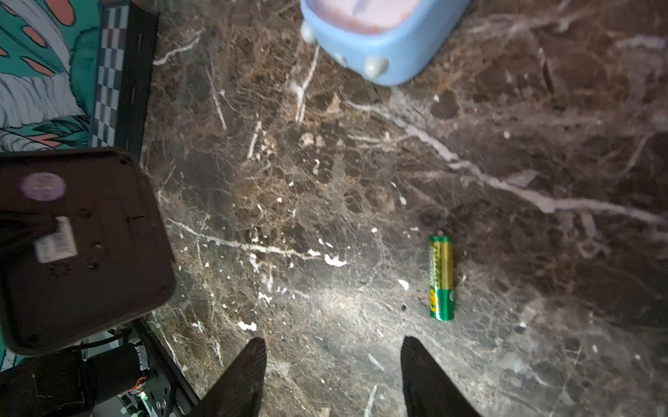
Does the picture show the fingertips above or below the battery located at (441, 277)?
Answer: below
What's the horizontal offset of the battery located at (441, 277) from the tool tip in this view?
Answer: 65 millimetres to the right
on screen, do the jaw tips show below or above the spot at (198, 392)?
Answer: above
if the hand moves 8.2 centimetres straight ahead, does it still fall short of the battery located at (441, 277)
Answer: nope
